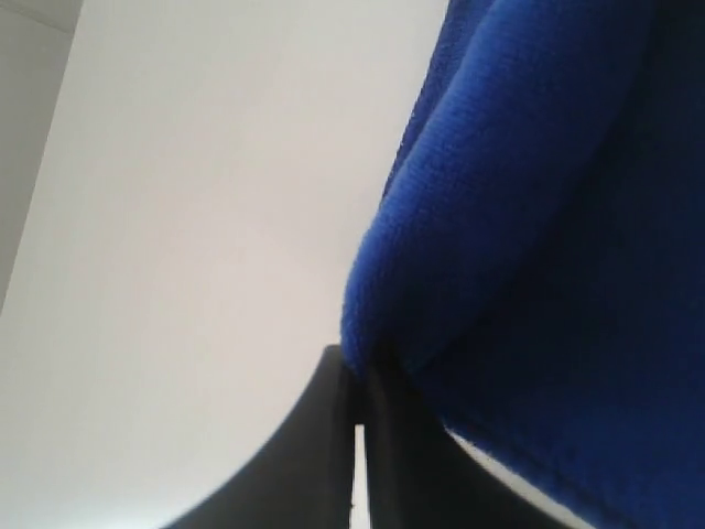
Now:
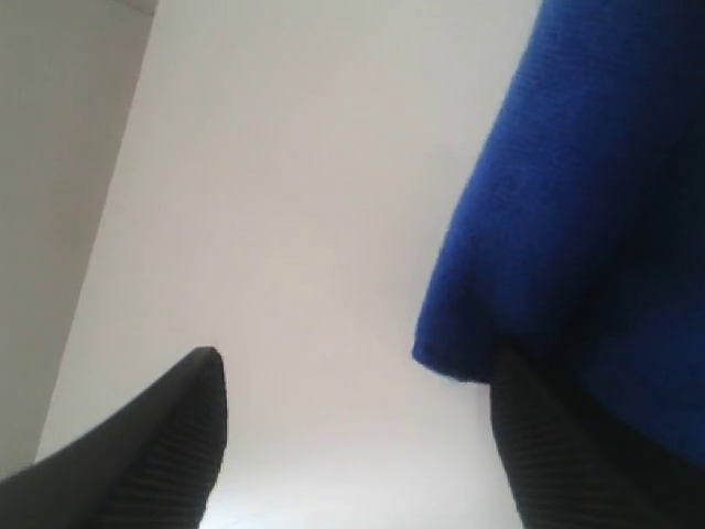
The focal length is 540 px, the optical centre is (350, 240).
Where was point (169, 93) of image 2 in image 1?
[82, 112]
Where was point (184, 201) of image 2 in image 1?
[103, 218]
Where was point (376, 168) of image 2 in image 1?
[283, 180]
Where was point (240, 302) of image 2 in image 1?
[164, 313]
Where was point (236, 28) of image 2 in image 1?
[147, 49]
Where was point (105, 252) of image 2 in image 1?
[23, 274]
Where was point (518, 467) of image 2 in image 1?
on the gripper
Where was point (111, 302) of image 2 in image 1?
[32, 324]
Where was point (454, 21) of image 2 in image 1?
[343, 49]
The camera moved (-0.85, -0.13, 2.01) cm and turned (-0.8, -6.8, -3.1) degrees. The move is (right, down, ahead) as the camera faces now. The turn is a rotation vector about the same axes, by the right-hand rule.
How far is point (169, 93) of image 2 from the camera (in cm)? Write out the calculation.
In image 1: (82, 112)
Lens distortion: small
Without the rotation = (82, 112) rotated by (0.8, 6.8, 3.1) degrees = (164, 98)
Parallax in x = 164 − 169 = -5 px, too small to triangulate
Depth by eye ≈ 34.0 cm
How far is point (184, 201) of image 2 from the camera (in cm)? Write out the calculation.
In image 1: (103, 218)
Lens distortion: small
Without the rotation = (103, 218) rotated by (0.8, 6.8, 3.1) degrees = (178, 201)
Parallax in x = 178 − 184 = -6 px, too small to triangulate
Depth by eye ≈ 30.2 cm
